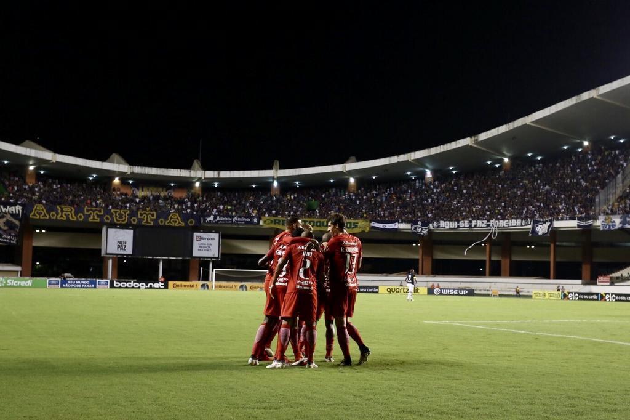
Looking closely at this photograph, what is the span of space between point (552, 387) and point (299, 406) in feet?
11.1

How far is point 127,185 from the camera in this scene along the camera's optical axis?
7675cm

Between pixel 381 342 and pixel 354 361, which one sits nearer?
pixel 354 361

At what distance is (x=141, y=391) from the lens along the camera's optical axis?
751 cm

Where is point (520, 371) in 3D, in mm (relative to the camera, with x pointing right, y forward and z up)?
(2938, 9625, -2303)

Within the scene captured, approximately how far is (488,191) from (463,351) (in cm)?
5587

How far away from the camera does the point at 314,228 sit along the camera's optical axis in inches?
2640

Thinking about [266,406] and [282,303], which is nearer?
[266,406]

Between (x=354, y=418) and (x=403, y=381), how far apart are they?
241cm

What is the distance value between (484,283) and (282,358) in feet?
175

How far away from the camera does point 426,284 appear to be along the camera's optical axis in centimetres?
6388

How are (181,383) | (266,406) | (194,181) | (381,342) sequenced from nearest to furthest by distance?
(266,406) → (181,383) → (381,342) → (194,181)

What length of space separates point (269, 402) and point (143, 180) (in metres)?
72.5

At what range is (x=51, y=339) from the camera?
13039 mm

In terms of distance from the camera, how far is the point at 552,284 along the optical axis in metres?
55.8

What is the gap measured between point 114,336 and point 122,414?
8.06m

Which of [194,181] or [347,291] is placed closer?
[347,291]

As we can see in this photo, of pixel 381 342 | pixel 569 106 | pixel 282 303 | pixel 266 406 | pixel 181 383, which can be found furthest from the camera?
pixel 569 106

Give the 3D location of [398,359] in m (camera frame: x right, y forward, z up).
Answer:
(1.35, 10.88, -2.43)

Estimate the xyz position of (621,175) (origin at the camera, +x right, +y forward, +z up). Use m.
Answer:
(24.78, 54.31, 2.81)

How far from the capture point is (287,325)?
386 inches

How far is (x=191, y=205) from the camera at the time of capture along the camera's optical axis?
237ft

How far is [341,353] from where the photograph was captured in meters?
11.8
